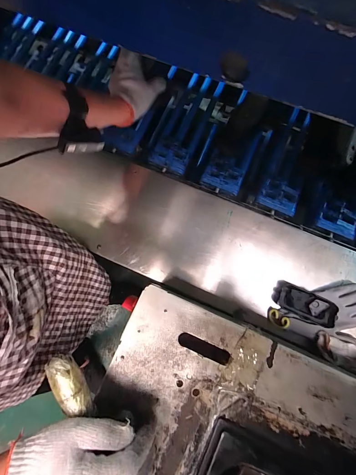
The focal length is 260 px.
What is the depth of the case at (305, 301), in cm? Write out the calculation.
Edges: (272, 293), (336, 317)
Actual size ≈ 13.6 cm
Size in the image = √((336 - 272)² + (317 - 293)²) = 68 px
Depth = focal length × actual size / size in the image = 260 × 13.6 / 68 = 52.0 cm
